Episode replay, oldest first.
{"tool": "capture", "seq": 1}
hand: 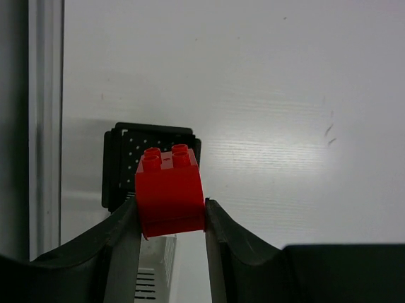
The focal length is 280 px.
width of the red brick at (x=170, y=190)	3.3 centimeters
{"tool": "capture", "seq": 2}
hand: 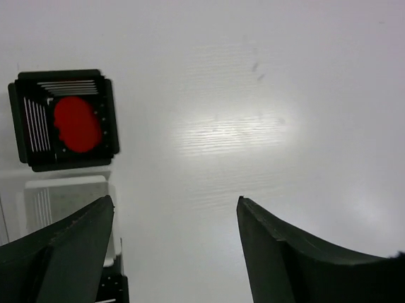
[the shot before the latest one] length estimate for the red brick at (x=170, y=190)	4.7 centimeters
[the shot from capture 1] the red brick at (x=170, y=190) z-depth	13.7 centimeters
